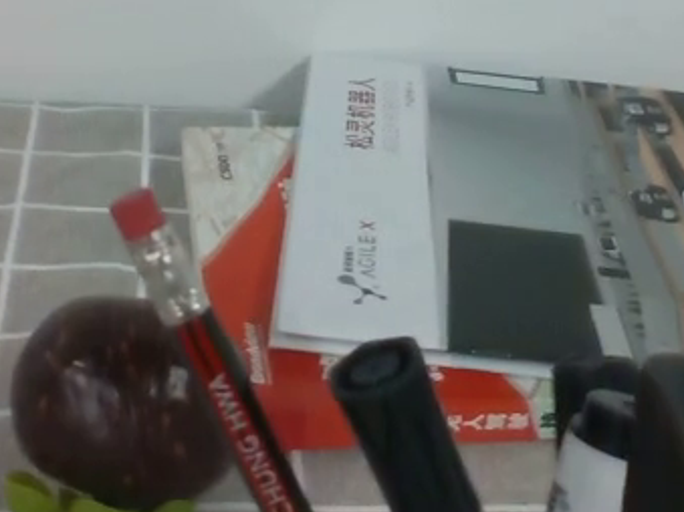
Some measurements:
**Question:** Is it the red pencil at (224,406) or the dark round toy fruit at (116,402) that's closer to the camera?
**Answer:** red pencil

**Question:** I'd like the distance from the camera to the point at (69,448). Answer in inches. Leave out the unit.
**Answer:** 12.4

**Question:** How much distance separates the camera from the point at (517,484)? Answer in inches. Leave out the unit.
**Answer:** 14.9

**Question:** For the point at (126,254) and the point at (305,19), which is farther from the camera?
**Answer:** point at (305,19)

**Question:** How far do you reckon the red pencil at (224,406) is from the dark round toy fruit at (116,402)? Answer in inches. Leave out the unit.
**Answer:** 5.5

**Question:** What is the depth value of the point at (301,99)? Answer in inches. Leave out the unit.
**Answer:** 22.3

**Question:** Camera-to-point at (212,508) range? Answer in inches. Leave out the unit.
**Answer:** 14.0

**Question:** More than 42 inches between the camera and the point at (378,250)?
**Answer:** no

